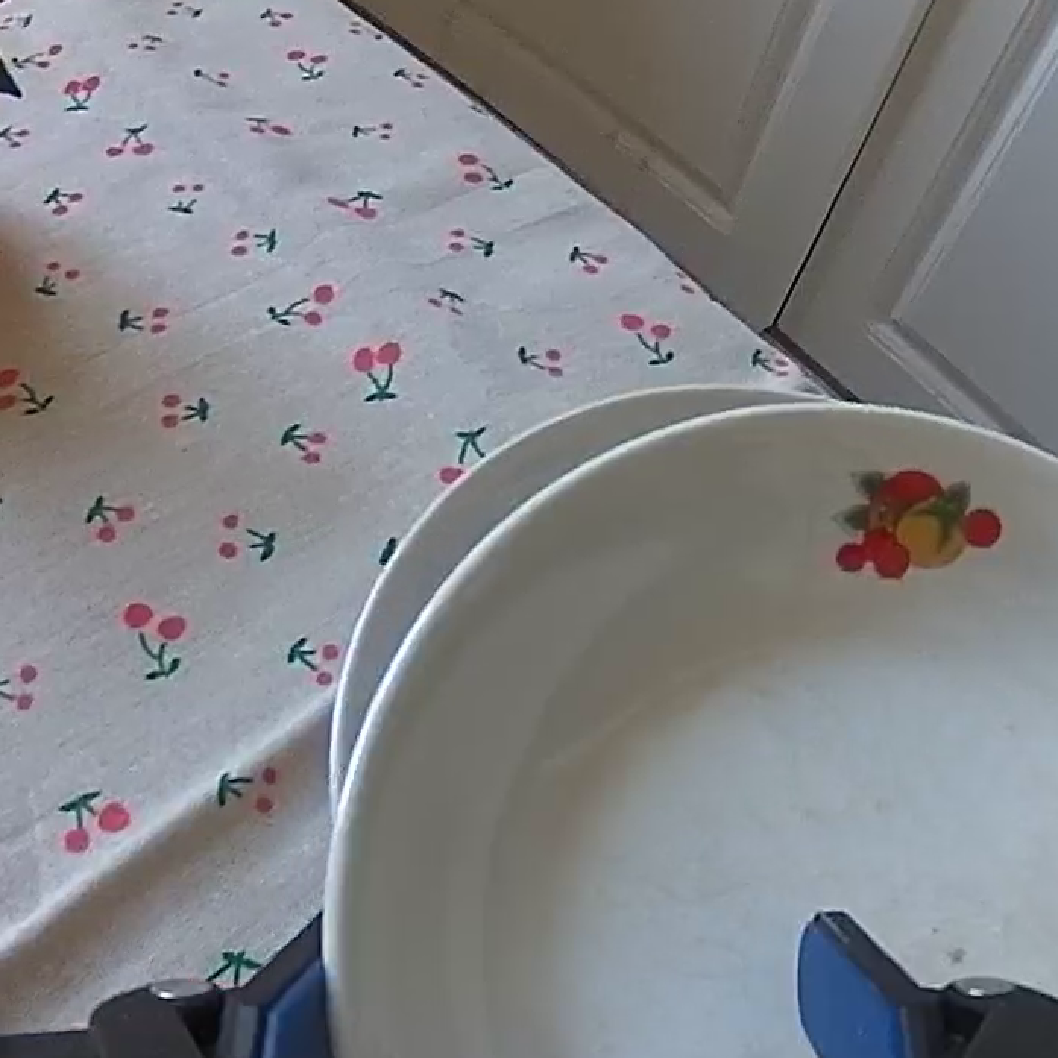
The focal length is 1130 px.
Query: Suppose the fruit motif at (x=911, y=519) moved straight down the image without any sideways drift. Would it end up in the right half of the frame?
Result: yes
Query: Which way does the fruit motif travel if it's shoved outward, away from the photo's middle, right or left?
Result: right
